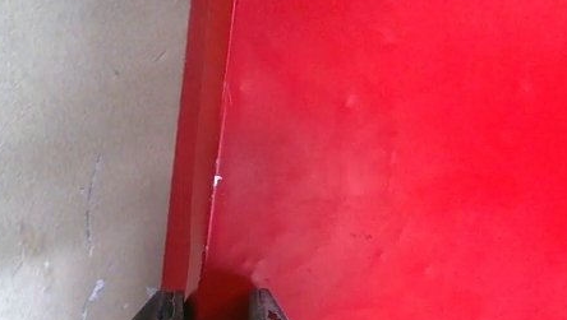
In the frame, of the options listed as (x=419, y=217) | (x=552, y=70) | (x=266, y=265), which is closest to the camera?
(x=266, y=265)

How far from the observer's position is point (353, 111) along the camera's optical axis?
0.494 feet

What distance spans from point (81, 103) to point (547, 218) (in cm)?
16.4

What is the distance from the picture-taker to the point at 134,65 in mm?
191

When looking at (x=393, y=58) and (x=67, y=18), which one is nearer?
(x=393, y=58)

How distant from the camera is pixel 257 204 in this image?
139 millimetres

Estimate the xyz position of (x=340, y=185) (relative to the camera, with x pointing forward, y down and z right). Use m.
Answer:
(0.151, 0.007, 0.015)

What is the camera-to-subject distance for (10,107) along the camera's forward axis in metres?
0.172

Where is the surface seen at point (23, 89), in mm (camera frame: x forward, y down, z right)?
(173, -23, -84)

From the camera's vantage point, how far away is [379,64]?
0.502ft

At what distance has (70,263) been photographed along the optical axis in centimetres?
18.6

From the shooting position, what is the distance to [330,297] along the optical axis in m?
0.154

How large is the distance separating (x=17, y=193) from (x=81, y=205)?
0.021 meters

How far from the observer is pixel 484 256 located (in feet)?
0.598

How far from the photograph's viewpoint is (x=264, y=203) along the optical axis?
140 millimetres

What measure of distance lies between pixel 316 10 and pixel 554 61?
0.093 metres

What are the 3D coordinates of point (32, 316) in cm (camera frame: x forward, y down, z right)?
(18.1, 5.4, -8.8)

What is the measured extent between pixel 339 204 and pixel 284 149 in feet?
0.078

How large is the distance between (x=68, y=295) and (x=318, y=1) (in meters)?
0.130

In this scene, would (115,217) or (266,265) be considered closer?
(266,265)

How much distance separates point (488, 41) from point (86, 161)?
0.442 ft

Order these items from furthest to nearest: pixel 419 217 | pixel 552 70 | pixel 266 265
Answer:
pixel 552 70 → pixel 419 217 → pixel 266 265

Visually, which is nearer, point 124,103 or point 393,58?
point 393,58
